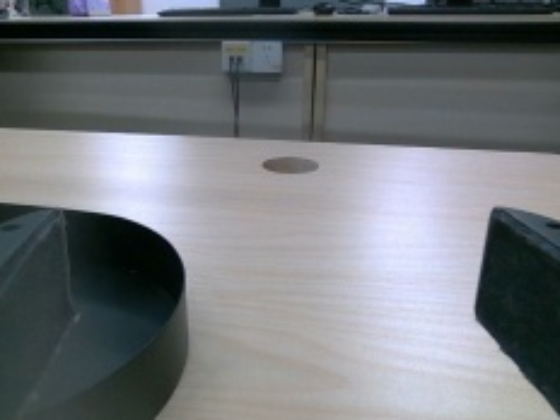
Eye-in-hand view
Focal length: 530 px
camera range to the spot at (310, 71):
1.4 metres.
the spot at (184, 121) distance to camera:
1.5 metres.
measured depth of the spot at (290, 100):
1.5 metres.
the spot at (462, 61) z distance from camera:
1.3 metres.
the spot at (71, 42) camera range:
1.5 metres.
